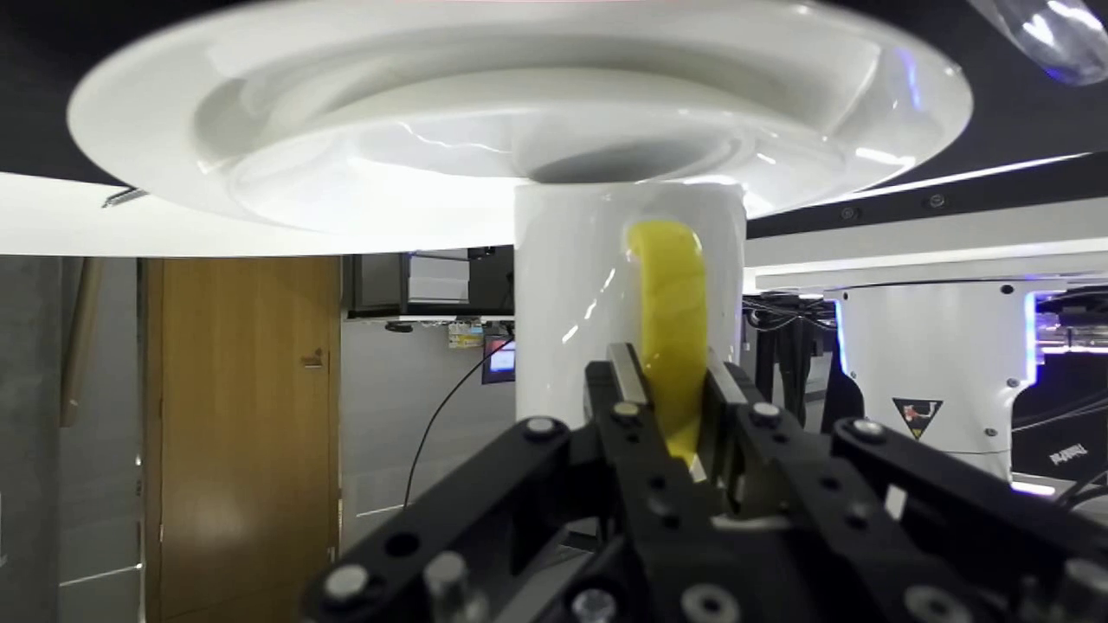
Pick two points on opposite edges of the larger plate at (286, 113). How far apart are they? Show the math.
Actual size: about 20.4 cm
Edges: (70, 125), (964, 125)
Apparent size = 964 - 70 = 894 px
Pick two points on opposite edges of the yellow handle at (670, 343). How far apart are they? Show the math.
Actual size: about 1.6 cm
Edges: (640, 346), (706, 340)
Apparent size = sqrt((706 - 640)^2 + (346 - 340)^2) = 66 px
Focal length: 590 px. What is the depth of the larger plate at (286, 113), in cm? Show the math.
Depth = focal length * actual size / apparent size = 590 * 20.4 / 894 = 13.5 cm
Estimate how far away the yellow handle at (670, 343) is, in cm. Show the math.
Depth = focal length * actual size / apparent size = 590 * 1.6 / 66 = 14.3 cm
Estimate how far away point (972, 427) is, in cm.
49.0
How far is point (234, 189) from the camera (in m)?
0.158
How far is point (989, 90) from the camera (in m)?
0.178
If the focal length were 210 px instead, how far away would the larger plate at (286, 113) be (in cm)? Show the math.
Depth = focal length * actual size / apparent size = 210 * 20.4 / 894 = 4.8 cm
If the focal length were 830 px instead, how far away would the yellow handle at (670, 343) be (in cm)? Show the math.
Depth = focal length * actual size / apparent size = 830 * 1.6 / 66 = 20.1 cm
